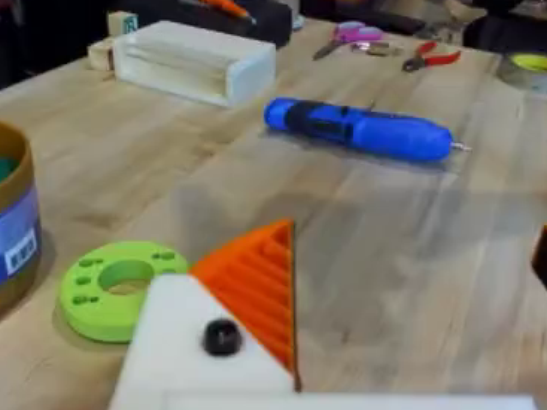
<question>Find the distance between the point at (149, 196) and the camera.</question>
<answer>Depth: 504 millimeters.</answer>
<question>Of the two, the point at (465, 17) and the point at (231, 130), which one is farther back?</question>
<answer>The farther one is the point at (465, 17).</answer>
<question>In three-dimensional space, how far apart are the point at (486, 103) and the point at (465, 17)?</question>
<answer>Somewhere around 916 millimeters.</answer>
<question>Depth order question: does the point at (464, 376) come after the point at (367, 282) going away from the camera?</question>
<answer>no</answer>
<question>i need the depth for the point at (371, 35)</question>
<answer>About 923 millimeters from the camera.</answer>
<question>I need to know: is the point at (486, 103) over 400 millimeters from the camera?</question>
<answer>yes</answer>
